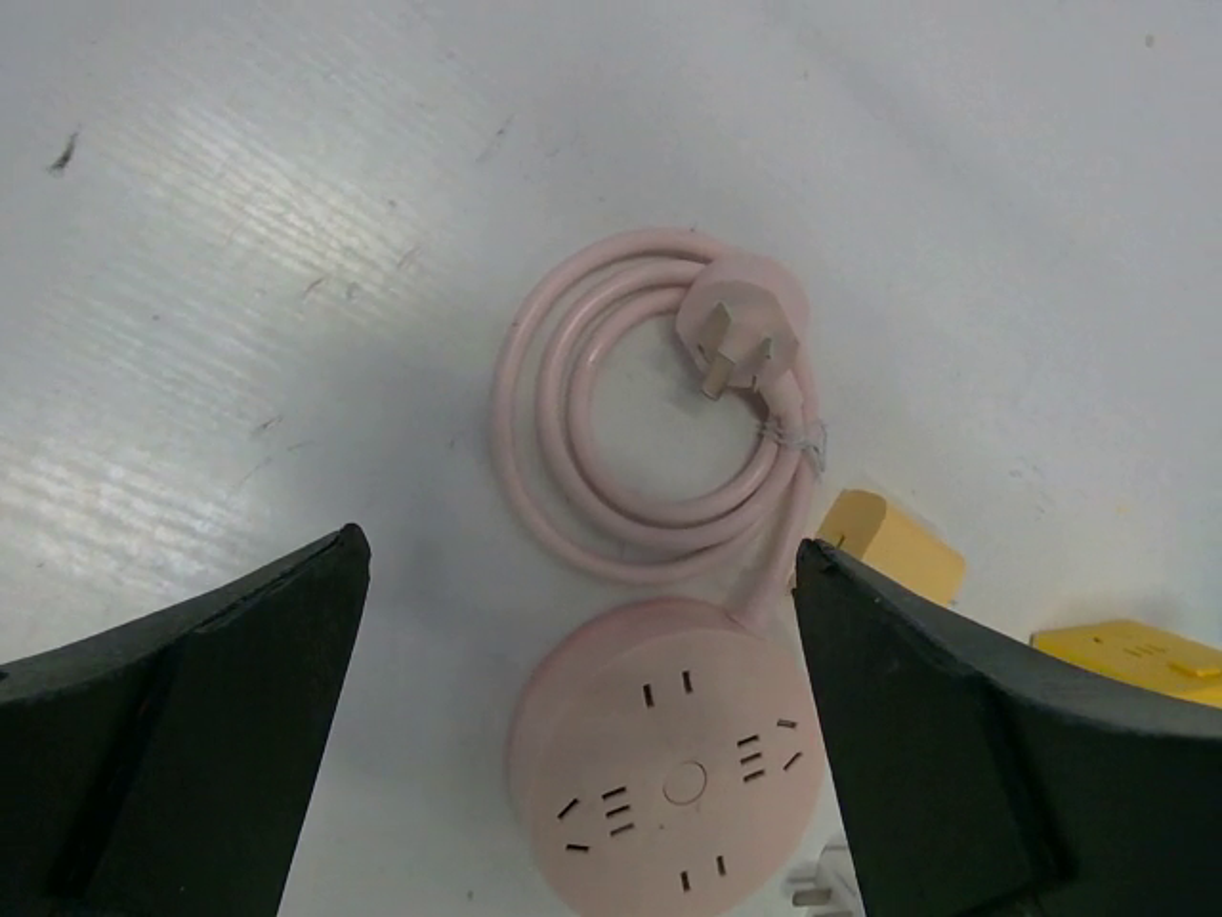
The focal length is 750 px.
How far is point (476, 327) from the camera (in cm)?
21.7
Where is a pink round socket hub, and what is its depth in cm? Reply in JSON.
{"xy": [669, 746], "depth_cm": 22.4}
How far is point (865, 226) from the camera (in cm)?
25.3
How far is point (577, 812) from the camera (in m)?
0.22
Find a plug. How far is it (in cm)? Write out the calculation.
Location: (745, 310)
Edge pixels: (742, 253), (742, 388)
Apparent size = 388 − 253 = 135 px
Actual size ≈ 3.9 cm
Depth = focal length × actual size / apparent size = 750 × 3.9 / 135 = 21.7 cm
